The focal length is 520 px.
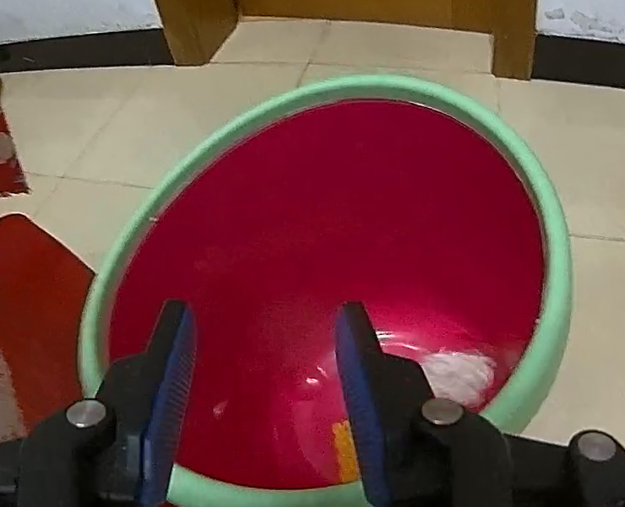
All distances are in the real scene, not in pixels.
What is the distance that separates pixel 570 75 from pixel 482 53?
0.249 m

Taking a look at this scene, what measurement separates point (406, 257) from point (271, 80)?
1008 mm

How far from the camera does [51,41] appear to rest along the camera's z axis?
1.457m

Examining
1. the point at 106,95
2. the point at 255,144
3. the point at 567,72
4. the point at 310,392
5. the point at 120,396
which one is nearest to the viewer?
the point at 120,396

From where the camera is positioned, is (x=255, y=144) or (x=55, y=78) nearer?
(x=255, y=144)

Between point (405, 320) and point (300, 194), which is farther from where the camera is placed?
point (405, 320)

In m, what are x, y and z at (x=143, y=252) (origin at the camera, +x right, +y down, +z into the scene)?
(-0.100, 0.001, 0.299)

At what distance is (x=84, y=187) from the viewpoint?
1144mm

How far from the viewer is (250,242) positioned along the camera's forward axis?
370 millimetres

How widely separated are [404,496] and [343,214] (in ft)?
1.012

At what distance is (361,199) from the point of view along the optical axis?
360 mm

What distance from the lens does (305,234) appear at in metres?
0.384

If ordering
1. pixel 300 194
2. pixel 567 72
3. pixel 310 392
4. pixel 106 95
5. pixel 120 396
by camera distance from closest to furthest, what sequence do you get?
pixel 120 396
pixel 300 194
pixel 310 392
pixel 567 72
pixel 106 95

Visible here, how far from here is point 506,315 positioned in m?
0.350

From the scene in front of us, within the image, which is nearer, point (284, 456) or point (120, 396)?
point (120, 396)

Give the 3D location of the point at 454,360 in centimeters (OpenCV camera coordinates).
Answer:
(11.6, 8.9, 40.9)

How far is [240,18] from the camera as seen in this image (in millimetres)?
1514

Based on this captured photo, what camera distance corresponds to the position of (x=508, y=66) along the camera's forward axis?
1138 mm

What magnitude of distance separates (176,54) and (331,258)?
46.94 inches

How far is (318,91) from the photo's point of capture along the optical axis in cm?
30.5

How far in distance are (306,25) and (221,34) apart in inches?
10.03

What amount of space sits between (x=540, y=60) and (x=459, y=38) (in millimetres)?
275

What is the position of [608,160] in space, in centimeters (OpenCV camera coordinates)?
(62.1, -17.1, 94.5)
